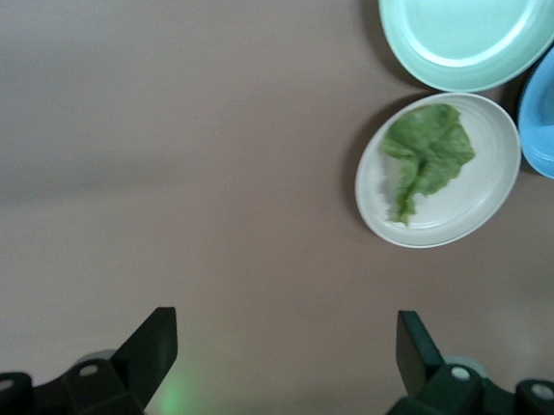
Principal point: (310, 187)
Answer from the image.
### Using the camera's axis convention (x right, y down, z forward), give the vector in mm that goes from the gripper's fingertips to the lettuce.
(141, -115, 251)

